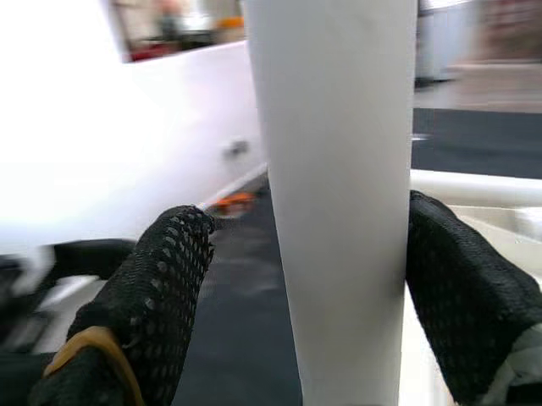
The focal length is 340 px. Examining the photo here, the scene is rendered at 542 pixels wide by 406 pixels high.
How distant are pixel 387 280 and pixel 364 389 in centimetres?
3.5

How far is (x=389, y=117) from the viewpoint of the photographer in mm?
65

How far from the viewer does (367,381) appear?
0.293 feet

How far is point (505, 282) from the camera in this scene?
2.33 inches

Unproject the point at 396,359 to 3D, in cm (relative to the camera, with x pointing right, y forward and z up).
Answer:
(3.3, 9.1, -4.2)

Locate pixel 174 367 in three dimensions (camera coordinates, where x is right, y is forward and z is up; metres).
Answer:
(-0.020, 0.069, -0.034)

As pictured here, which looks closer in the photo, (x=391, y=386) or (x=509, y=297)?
(x=509, y=297)

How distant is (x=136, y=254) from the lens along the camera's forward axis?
0.071m

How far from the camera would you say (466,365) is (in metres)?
0.063

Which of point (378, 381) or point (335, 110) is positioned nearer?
point (335, 110)

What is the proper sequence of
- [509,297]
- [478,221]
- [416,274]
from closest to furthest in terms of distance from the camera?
[509,297], [416,274], [478,221]

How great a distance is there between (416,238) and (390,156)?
0.081 feet

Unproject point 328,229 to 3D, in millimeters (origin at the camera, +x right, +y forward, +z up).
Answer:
(12, 71, -6)

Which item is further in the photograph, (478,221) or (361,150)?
(478,221)

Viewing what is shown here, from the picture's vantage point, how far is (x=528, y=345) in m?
0.053

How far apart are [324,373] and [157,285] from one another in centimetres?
5.3

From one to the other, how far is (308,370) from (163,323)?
1.93 inches

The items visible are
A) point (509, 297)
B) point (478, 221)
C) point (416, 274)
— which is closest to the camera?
point (509, 297)

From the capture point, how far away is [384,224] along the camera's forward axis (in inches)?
2.76

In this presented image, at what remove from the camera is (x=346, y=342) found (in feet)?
0.272

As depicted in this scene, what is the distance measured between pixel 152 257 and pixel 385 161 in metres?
0.050

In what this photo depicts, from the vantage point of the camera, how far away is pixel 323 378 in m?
0.091
